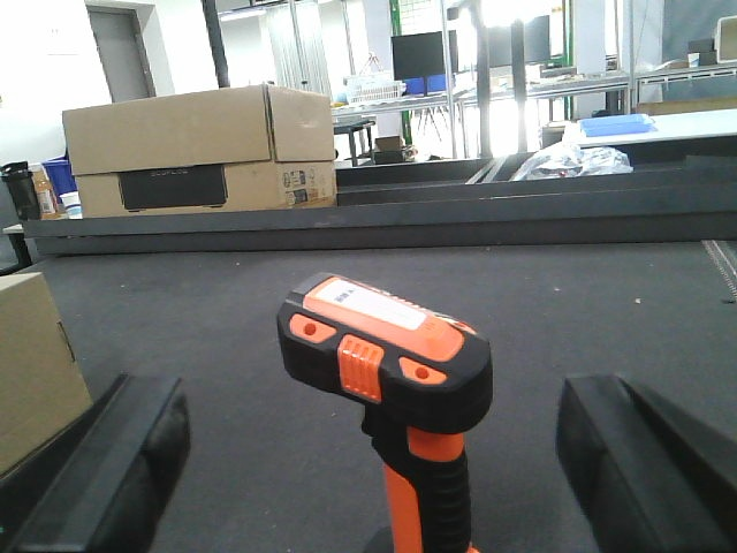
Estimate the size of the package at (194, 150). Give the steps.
True size ~ 53.4 cm
Edges: (70, 157), (333, 143)
Size in pixels = sqrt((333 - 70)**2 + (157 - 143)**2) = 263 px
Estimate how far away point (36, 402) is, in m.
0.540
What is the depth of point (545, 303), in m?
0.684
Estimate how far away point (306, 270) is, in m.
0.924
